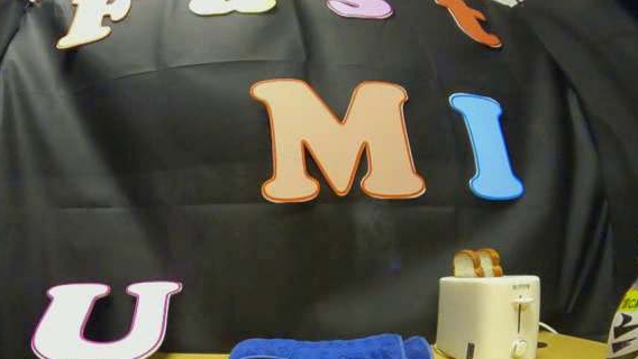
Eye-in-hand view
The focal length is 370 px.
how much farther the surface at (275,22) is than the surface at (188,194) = 12.7 cm
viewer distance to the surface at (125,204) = 74.1 cm
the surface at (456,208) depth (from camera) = 80.8 cm
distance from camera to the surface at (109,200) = 73.4 cm
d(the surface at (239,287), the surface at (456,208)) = 54.2 cm
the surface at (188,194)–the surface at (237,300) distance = 28.7 cm
